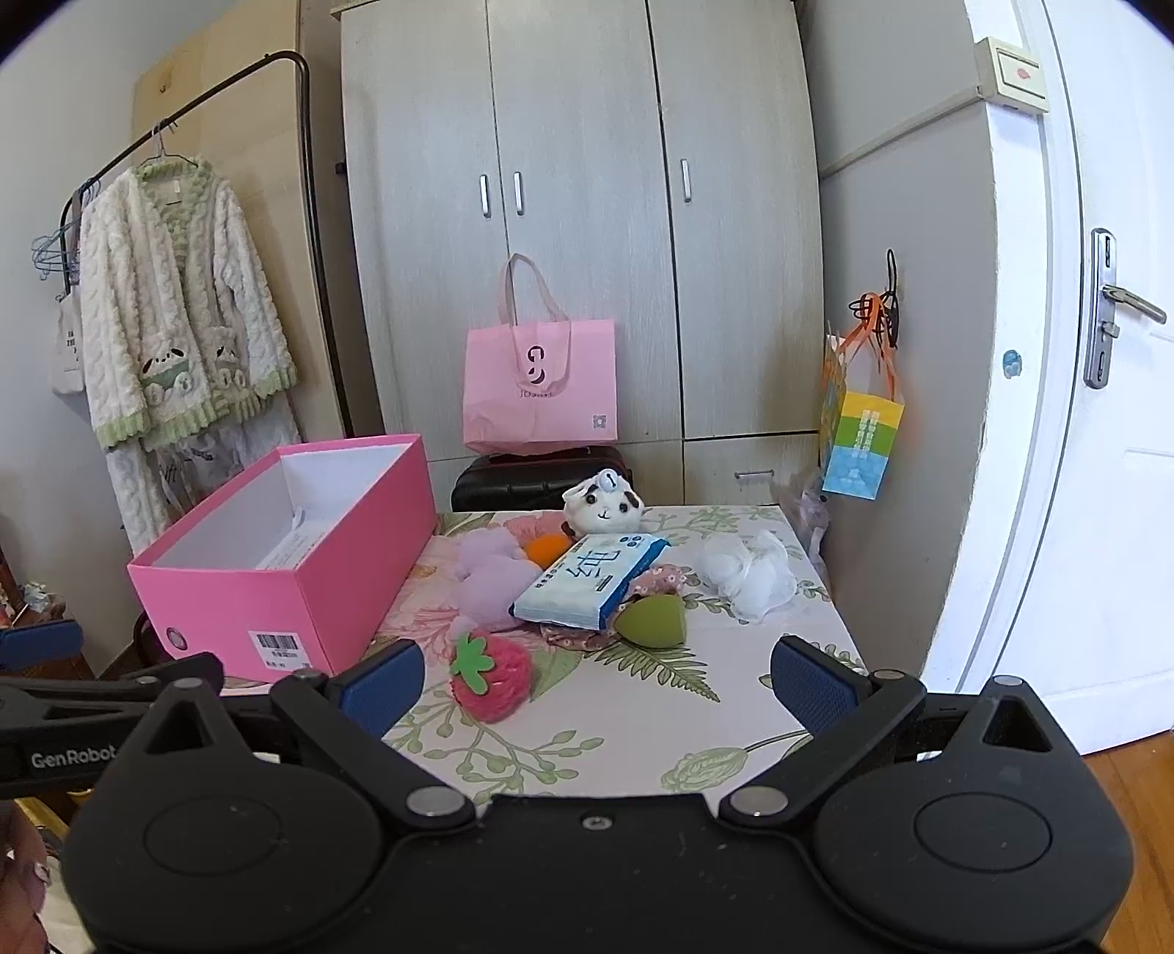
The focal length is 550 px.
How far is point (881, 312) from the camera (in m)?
0.771
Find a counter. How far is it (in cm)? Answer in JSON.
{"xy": [742, 705], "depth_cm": 34.1}
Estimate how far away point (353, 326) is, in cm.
129.8
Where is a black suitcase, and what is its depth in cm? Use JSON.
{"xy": [513, 477], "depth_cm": 108.0}
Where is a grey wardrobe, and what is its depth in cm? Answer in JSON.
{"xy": [579, 183], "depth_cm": 98.2}
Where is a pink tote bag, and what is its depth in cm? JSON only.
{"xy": [539, 384], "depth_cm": 106.4}
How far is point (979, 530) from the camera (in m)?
0.620
